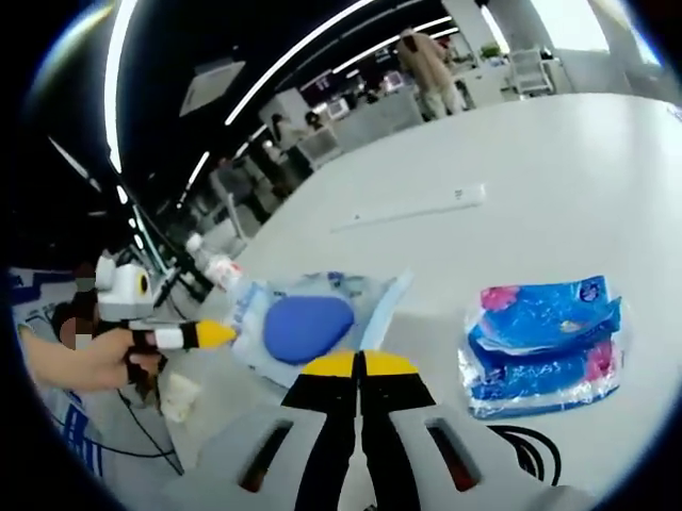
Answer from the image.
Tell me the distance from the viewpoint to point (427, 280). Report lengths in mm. 238
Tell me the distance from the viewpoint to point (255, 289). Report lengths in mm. 256
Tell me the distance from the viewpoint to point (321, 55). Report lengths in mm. 2773
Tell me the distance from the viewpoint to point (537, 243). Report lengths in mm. 182
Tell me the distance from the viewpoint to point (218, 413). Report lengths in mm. 223
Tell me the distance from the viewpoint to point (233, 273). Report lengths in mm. 359
